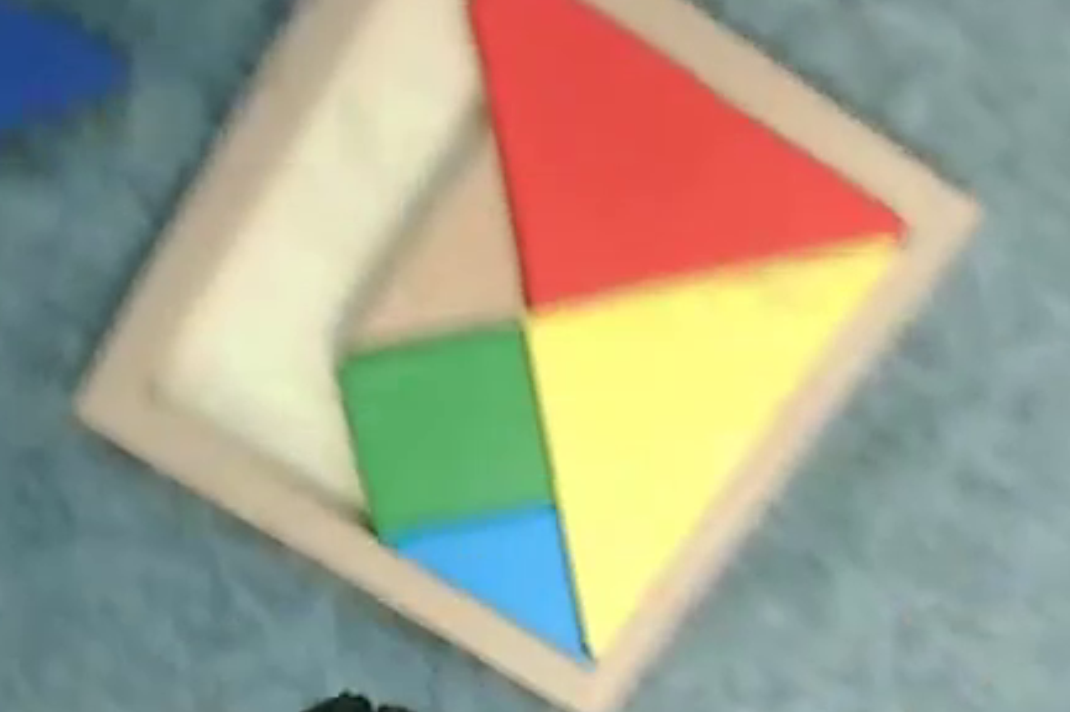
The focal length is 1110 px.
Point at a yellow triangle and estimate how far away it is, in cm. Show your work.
Position in the image: (715, 409)
Opposite edges: (564, 310), (753, 453)
Span in the image = √((753 - 564)² + (453 - 310)²) = 237 px
Real span ≈ 4.5 cm
Depth = focal length · real span / span in the image = 1110 · 4.5 / 237 = 21.1 cm
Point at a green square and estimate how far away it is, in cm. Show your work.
Position in the image: (443, 431)
Opposite edges: (357, 450), (535, 410)
Span in the image = √((535 - 357)² + (450 - 410)²) = 182 px
Real span ≈ 3.4 cm
Depth = focal length · real span / span in the image = 1110 · 3.4 / 182 = 20.7 cm
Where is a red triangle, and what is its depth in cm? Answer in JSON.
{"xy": [626, 137], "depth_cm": 19.5}
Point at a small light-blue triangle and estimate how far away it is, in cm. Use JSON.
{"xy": [505, 567], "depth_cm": 21.7}
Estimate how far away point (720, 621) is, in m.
0.227
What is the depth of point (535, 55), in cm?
19.2
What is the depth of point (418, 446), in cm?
21.0
